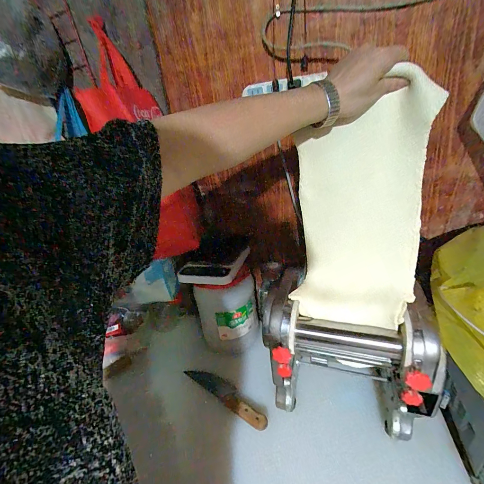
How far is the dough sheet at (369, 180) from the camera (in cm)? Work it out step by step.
Edges: (401, 62), (356, 325)
Real size ~ 44.8 cm
Apparent size = sqrt((401 - 356)**2 + (325 - 62)**2) = 267 px
Focal length ~ 270 px
Distance from the camera = focal length * real size / apparent size = 270 * 44.8 / 267 = 45.3 cm
